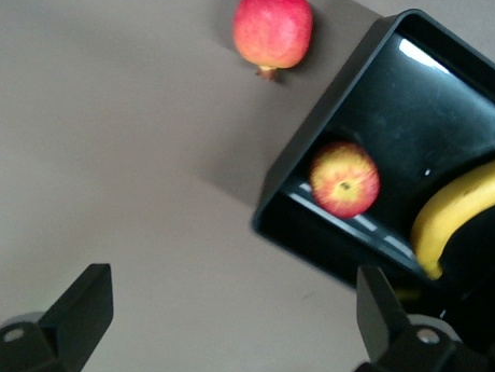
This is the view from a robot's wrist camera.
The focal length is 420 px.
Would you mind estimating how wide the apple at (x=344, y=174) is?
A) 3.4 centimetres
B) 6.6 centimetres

B

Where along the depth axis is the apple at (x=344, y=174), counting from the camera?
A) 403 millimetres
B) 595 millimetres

A

